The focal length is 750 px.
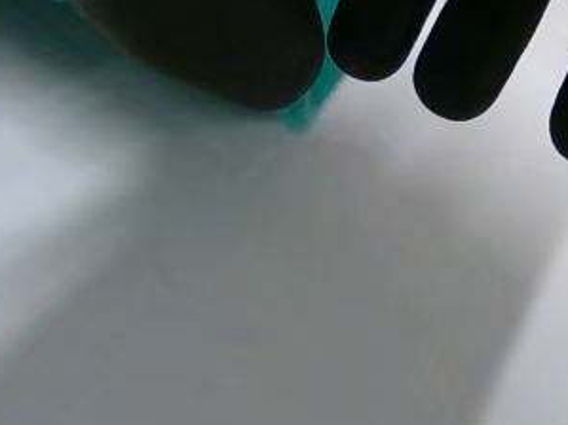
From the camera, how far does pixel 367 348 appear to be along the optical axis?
15.5 centimetres

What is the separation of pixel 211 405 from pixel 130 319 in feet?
0.070

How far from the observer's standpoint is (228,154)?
17.4 cm

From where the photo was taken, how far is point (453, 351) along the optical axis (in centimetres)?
16.3

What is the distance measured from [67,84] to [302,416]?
88 millimetres

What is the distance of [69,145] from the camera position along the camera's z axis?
0.159 metres

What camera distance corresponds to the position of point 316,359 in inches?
5.88

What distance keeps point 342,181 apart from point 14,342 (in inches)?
3.27

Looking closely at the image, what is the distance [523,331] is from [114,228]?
0.311 feet

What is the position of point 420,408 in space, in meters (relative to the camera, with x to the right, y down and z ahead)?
(0.028, 0.039, 0.152)

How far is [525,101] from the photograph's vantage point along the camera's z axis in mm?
239

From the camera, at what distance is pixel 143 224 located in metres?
0.154

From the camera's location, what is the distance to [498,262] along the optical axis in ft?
0.606

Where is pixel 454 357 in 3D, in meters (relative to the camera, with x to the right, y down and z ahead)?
(0.037, 0.031, 0.162)

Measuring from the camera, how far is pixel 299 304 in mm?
155

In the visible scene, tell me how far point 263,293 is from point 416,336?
0.035 m

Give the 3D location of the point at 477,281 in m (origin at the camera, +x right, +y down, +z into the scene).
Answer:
(0.046, 0.017, 0.178)
